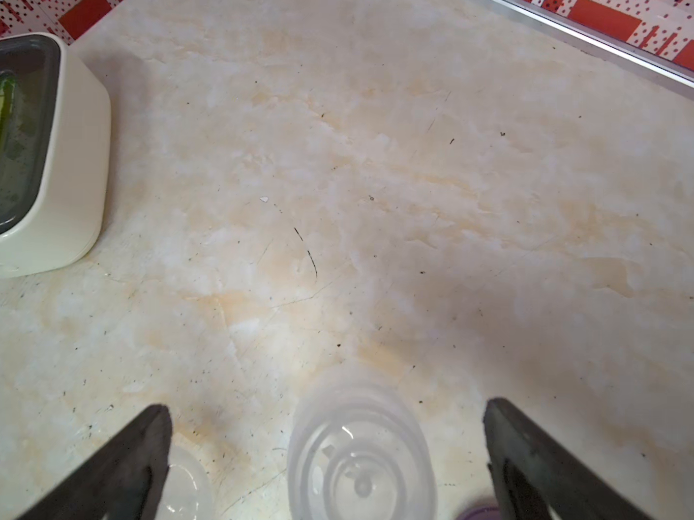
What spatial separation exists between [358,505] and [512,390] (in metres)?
0.135

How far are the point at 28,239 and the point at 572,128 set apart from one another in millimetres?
475

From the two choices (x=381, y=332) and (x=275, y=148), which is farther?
(x=275, y=148)

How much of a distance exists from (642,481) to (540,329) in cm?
10.4

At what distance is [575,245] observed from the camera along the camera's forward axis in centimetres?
29.2

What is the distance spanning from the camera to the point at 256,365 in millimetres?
262

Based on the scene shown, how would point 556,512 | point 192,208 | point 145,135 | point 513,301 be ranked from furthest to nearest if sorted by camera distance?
point 145,135, point 192,208, point 513,301, point 556,512

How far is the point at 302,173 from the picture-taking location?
31.1 cm

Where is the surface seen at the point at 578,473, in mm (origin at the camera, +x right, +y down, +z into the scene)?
(47, 40, 73)

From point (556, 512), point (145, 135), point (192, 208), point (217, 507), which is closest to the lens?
point (556, 512)

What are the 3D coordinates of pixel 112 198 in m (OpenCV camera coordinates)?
(-0.229, -0.057, 0.305)

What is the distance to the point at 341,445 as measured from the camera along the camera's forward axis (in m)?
0.247

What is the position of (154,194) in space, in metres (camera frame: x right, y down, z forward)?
(-0.187, -0.060, 0.306)

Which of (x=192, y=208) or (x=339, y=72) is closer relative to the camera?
(x=192, y=208)

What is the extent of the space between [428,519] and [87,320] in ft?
0.993

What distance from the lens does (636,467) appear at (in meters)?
0.246

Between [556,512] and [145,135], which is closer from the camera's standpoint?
[556,512]

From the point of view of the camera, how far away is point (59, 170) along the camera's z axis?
24.5cm

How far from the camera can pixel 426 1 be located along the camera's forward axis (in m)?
0.374

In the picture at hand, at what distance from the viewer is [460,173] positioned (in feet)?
1.021

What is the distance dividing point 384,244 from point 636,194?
0.224 m

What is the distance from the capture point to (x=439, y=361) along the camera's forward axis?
26.5cm

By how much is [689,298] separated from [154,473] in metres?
0.373
